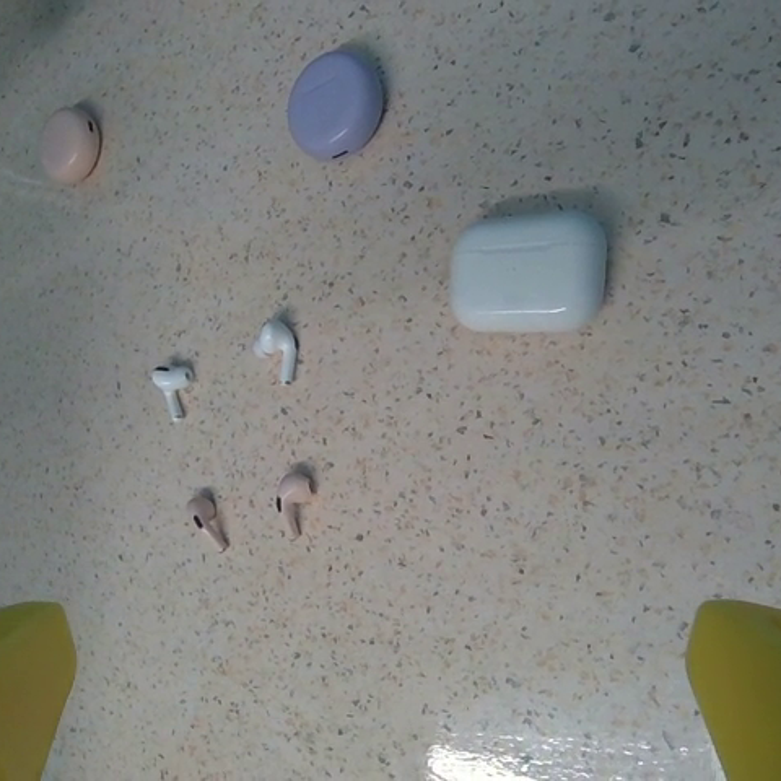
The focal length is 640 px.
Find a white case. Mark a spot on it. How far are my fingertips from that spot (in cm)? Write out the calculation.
Where the fingertips would meet: at (377, 633), depth ≈ 9.3 cm
White case: at (529, 274), depth ≈ 23.3 cm
Ahead = object depth - fingertip depth = 23.3 - 9.3 = 14.0 cm
Right of the fingertips ≈ 5.8 cm
Down from the fingertips ≈ -8.0 cm
Straight-line distance = √(ahead² + right² + down²) = √(14.0² + 5.8² + (-8.0)²) = 17.1 cm
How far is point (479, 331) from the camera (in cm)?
26.5
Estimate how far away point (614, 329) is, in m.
0.236
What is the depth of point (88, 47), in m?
0.434
